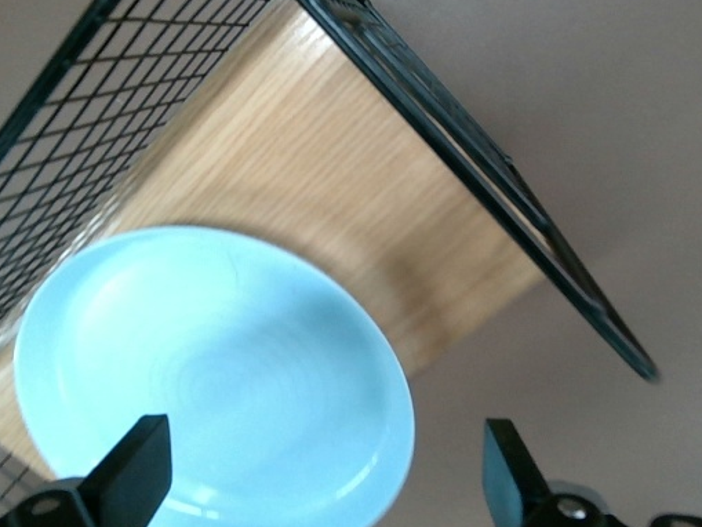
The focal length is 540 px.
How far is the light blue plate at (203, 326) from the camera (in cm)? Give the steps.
Real size ≈ 18.3 cm
Edges: (54, 273), (380, 515)
Apparent size = √((380 − 54)² + (515 − 273)²) = 406 px
Distance from the camera = focal length × real size / apparent size = 540 × 18.3 / 406 = 24.3 cm
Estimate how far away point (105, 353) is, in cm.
25.2
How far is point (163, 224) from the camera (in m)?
0.231
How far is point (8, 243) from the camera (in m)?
0.188
